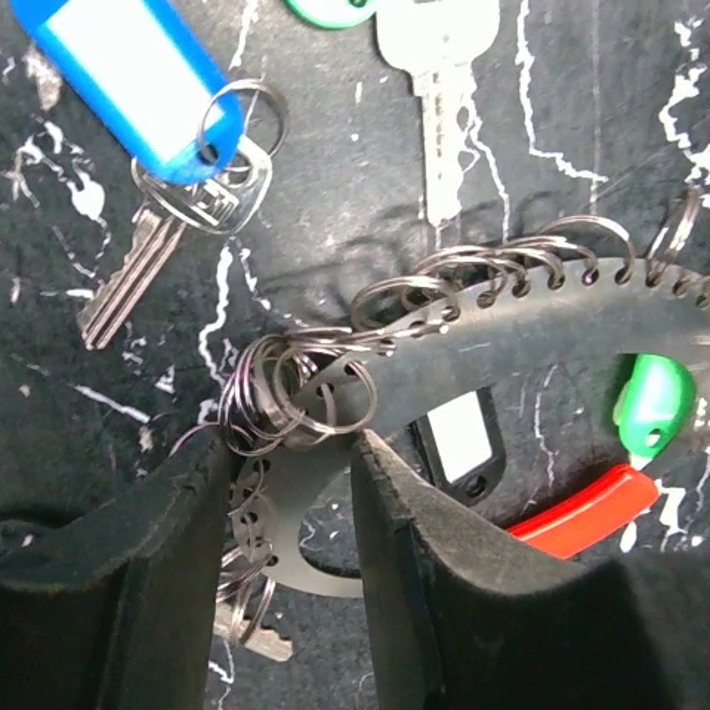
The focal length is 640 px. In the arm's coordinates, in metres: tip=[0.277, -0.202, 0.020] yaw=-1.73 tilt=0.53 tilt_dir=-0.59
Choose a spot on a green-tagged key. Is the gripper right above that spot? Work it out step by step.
Green-tagged key: pixel (660, 391)
Going straight down, the gripper lands at: (287, 437)
Offset right in the picture ≈ 0.097 m
Offset up in the picture ≈ 0.004 m
Picture right, in the arm's axes = (cos(yaw), sin(yaw)) = (cos(-1.73), sin(-1.73)) = (-0.159, -0.987)
Picture up, in the arm's axes = (-sin(yaw), cos(yaw)) = (0.987, -0.159)
Move = offset right × picture right + offset up × picture up = 0.097 × (-0.159, -0.987) + 0.004 × (0.987, -0.159) = (-0.011, -0.096) m
Goal = tip + move = (0.277, -0.202) + (-0.011, -0.096) = (0.266, -0.298) m
Distance to move = √((-0.011)² + (-0.096)²) = 0.097 m
Lined up (within 0.02 m)? 0.097 ≥ 0.02, so no
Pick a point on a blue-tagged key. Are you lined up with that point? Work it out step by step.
Blue-tagged key: pixel (127, 55)
Going straight down, the gripper lands at: (287, 437)
Offset right in the picture ≈ -0.029 m
Offset up in the picture ≈ 0.080 m
Picture right, in the arm's axes = (cos(yaw), sin(yaw)) = (cos(-1.73), sin(-1.73)) = (-0.159, -0.987)
Picture up, in the arm's axes = (-sin(yaw), cos(yaw)) = (0.987, -0.159)
Move = offset right × picture right + offset up × picture up = -0.029 × (-0.159, -0.987) + 0.080 × (0.987, -0.159) = (0.084, 0.016) m
Goal = tip + move = (0.277, -0.202) + (0.084, 0.016) = (0.361, -0.186) m
Distance to move = √(0.084² + 0.016²) = 0.086 m
Lined up (within 0.02 m)? 0.086 ≥ 0.02, so no
